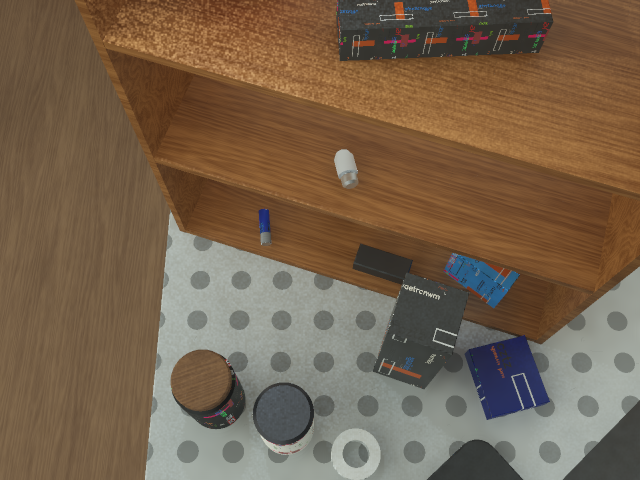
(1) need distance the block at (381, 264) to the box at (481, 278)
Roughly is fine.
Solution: 0.13 meters
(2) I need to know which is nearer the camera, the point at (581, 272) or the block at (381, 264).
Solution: the point at (581, 272)
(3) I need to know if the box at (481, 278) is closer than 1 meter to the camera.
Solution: yes
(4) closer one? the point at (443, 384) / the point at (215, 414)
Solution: the point at (215, 414)
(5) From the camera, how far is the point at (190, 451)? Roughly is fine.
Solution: 0.83 meters
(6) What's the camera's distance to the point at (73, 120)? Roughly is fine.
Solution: 2.11 meters
